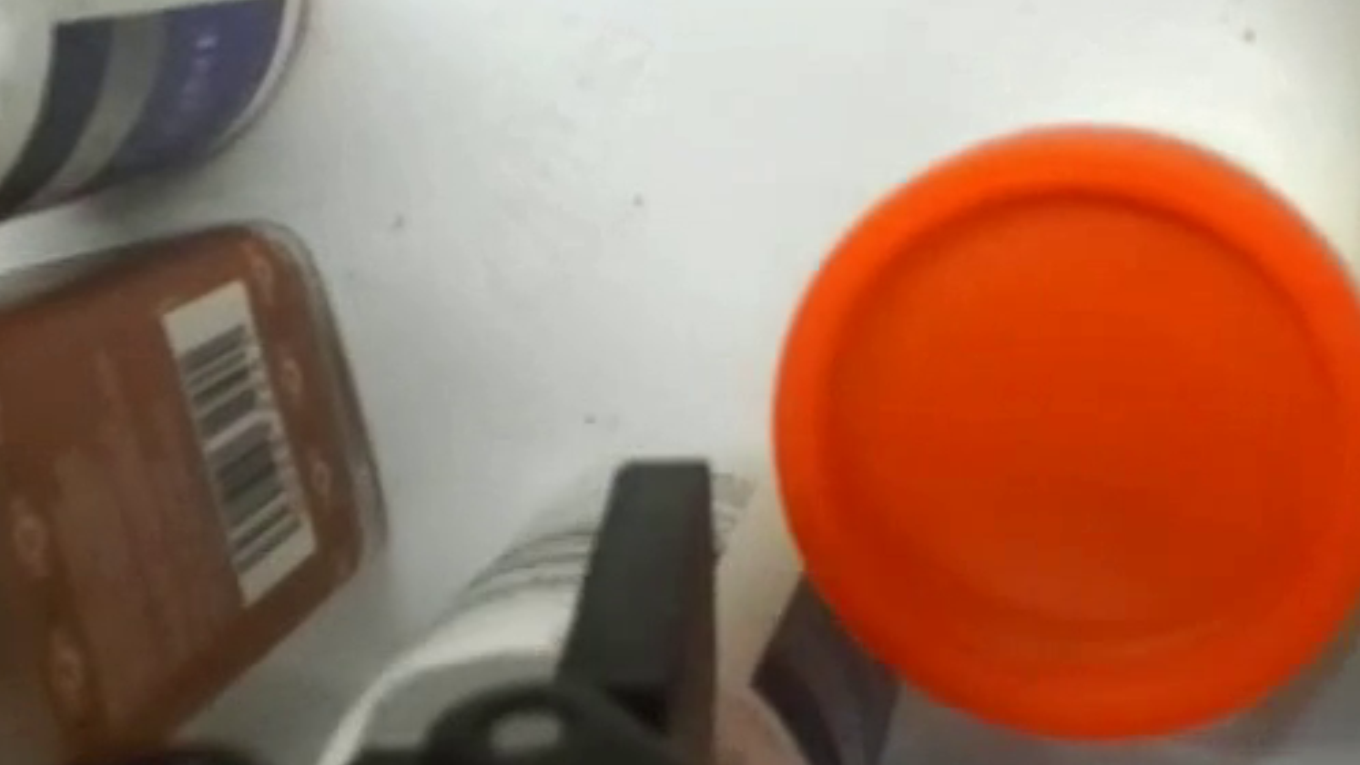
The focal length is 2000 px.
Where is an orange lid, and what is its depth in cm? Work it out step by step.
Pixel: (1088, 416)
Edge pixels: (1085, 129), (1085, 736)
Size in pixels = 736 − 129 = 607 px
Actual size ≈ 5.0 cm
Distance = focal length × actual size / size in pixels = 2000 × 5.0 / 607 = 16.5 cm
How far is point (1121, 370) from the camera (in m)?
0.164
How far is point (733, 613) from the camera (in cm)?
17.9
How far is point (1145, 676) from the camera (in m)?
0.164
